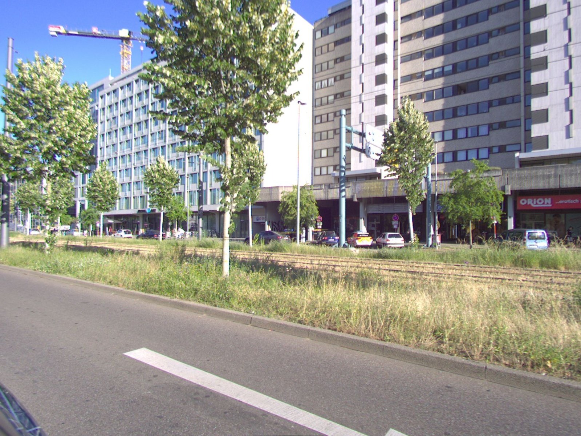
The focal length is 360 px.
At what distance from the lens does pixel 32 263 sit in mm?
10494

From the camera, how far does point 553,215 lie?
1370 inches

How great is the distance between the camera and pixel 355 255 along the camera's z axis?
1683 cm

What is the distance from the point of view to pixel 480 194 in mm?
28882

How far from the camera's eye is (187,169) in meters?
60.3

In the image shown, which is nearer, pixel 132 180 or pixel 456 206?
pixel 456 206

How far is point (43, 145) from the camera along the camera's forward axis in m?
14.7

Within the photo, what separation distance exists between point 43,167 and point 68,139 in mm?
1297

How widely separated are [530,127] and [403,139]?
29927 millimetres

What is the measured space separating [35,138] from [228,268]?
445 inches

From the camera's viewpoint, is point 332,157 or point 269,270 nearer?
point 269,270

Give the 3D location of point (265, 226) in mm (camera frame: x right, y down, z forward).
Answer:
(-3403, 1078, 49710)

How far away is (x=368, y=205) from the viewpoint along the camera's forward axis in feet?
134

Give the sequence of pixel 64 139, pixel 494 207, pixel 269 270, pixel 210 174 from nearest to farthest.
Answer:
pixel 269 270
pixel 64 139
pixel 494 207
pixel 210 174

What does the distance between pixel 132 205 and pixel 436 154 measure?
65915 mm

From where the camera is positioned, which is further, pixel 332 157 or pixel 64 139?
pixel 332 157

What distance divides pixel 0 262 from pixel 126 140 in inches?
2596

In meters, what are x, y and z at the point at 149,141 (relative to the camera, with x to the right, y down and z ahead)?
(-26.47, -13.89, 67.97)

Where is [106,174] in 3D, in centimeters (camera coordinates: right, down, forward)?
(-1787, -415, 3521)

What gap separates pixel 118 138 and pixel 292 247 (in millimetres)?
68422

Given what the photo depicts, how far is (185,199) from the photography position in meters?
60.4

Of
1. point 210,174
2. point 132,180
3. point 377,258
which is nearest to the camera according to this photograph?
point 377,258

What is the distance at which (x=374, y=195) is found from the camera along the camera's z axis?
126 feet
